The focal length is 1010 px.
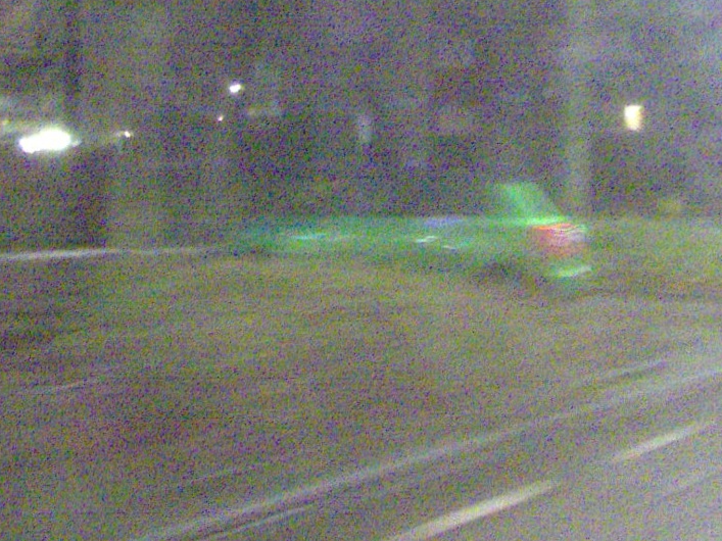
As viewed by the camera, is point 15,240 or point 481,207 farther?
point 15,240

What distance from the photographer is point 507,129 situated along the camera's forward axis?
135 feet

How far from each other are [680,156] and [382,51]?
44.5 feet

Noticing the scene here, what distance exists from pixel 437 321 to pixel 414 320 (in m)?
0.15

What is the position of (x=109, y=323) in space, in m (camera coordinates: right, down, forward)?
(-1.77, 0.36, 7.02)

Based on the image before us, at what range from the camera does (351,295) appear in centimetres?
679

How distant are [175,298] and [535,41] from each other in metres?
35.1

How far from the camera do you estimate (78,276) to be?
8781mm

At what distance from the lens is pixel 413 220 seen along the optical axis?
10210 millimetres

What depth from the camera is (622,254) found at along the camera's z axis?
13.7 meters

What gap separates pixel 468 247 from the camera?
10084mm

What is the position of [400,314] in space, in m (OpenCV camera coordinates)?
(0.24, 0.27, 6.89)

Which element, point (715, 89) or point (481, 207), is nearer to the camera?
point (481, 207)

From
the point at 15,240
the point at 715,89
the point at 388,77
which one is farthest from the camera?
the point at 388,77

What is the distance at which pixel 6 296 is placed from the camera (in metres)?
9.51

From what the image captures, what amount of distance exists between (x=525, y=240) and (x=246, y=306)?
4095 millimetres

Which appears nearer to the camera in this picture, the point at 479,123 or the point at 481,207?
the point at 481,207

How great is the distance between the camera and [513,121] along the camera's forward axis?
40.8 m

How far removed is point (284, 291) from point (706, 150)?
34.5m

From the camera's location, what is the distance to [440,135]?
4321 centimetres

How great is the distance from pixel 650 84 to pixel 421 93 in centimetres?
894

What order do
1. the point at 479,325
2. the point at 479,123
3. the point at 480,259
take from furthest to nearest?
the point at 479,123 → the point at 480,259 → the point at 479,325

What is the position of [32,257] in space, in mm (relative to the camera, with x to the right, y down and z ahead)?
(-4386, -132, 13120)
